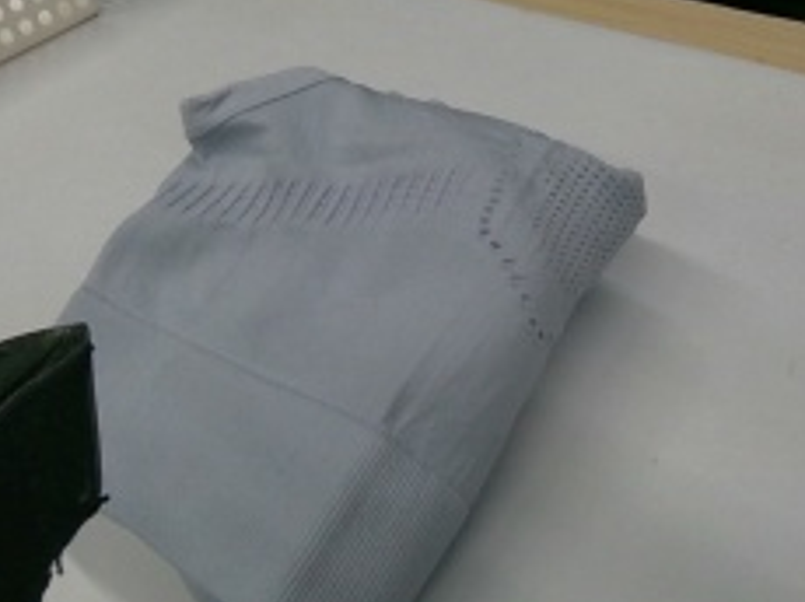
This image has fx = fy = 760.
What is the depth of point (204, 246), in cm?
25.8
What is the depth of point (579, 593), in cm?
20.8
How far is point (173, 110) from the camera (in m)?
0.41
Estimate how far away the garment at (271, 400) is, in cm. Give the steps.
Actual size ≈ 16.4 cm
Edge pixels: (175, 566), (443, 106)
Size in pixels = √((443 - 175)² + (566 - 106)²) = 532 px
Distance = focal length × actual size / size in pixels = 760 × 16.4 / 532 = 23.4 cm
